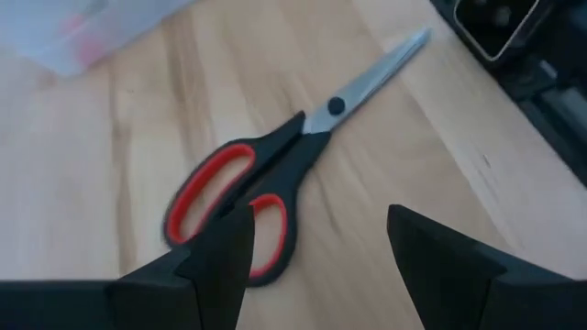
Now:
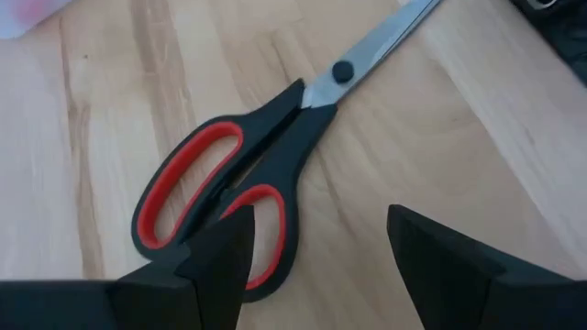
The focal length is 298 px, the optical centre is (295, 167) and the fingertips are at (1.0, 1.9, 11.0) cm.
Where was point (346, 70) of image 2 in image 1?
[338, 104]
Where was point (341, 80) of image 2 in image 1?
[334, 112]
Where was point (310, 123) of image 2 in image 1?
[309, 146]
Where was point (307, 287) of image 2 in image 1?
[305, 283]
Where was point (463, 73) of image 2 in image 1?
[434, 111]
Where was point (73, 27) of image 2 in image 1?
[121, 68]
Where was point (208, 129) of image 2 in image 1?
[226, 150]
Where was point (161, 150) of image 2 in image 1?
[188, 167]
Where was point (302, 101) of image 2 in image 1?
[303, 128]
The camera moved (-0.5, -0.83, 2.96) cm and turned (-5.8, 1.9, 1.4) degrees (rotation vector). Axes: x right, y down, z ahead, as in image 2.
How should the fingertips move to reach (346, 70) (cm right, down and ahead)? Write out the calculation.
Match in image 1: (338, 104)
Lens distortion: small
With the camera's turn undone = (338, 104) rotated by (5.8, -1.9, -1.4) degrees = (327, 71)
Shift in x = 327 - 346 = -19 px
Pixels from centre = 327 - 295 = 32 px
Depth = (focal length × move right - pixels from centre × move ahead) / shift = (298 × (-0.5) - 32 × 2.96) / (-19) = (-149 - 94.72) / (-19) = -243.72 / (-19) = 12.8 cm
Right of the camera = (x - centre x) × depth / focal length = (346 - 295) × 12.8 / 298 = 2.2 cm
Down from the camera = (y - centre y) × depth / focal length = (70 - 167) × 12.8 / 298 = -4.2 cm
From the fingertips = (right, down, depth) - fingertips = (2.2, -4.2, 12.8) - (1.0, 1.9, 11.0) = (1.2, -6.1, 1.8) cm
If I closed now, would that point be between the fingertips? no
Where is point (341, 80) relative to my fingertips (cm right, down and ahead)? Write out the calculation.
Match in image 1: (334, 112)
Lens distortion: small
With the camera's turn undone = (334, 112) rotated by (5.8, -1.9, -1.4) degrees = (323, 80)
Shift in x = 323 - 341 = -18 px
Pixels from centre = 323 - 295 = 28 px
Depth = (focal length × move right - pixels from centre × move ahead) / shift = (298 × (-0.5) - 28 × 2.96) / (-18) = (-149 - 82.88) / (-18) = -231.88 / (-18) = 12.9 cm
Right of the camera = (x - centre x) × depth / focal length = (341 - 295) × 12.9 / 298 = 2.0 cm
Down from the camera = (y - centre y) × depth / focal length = (80 - 167) × 12.9 / 298 = -3.8 cm
From the fingertips = (right, down, depth) - fingertips = (2.0, -3.8, 12.9) - (1.0, 1.9, 11.0) = (1.0, -5.7, 1.9) cm
If I closed now, would that point be between the fingertips? no
